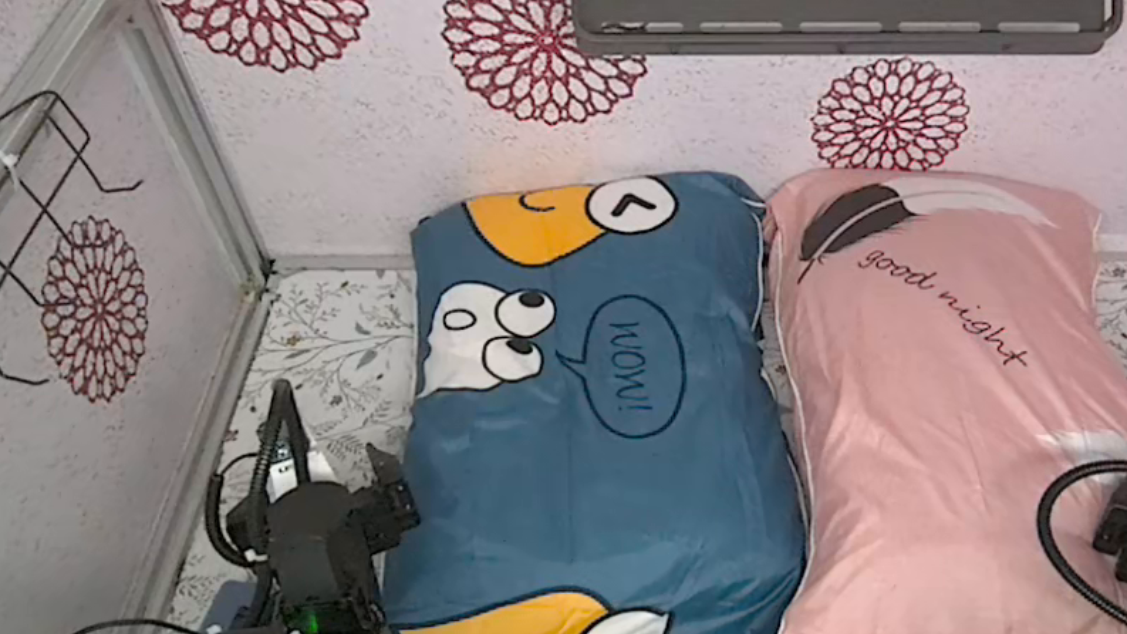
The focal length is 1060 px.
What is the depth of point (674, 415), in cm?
100.5
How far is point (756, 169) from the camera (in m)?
1.20
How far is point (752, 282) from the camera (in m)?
1.16
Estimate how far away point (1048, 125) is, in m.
1.16
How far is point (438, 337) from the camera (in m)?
1.08
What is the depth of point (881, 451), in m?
0.90
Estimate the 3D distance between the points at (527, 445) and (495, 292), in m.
0.19
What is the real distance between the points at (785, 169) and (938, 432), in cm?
42.7
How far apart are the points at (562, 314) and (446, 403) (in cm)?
14.9
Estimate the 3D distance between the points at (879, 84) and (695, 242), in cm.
25.5
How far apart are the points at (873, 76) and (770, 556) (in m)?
0.52
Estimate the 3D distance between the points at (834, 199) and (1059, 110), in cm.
26.3
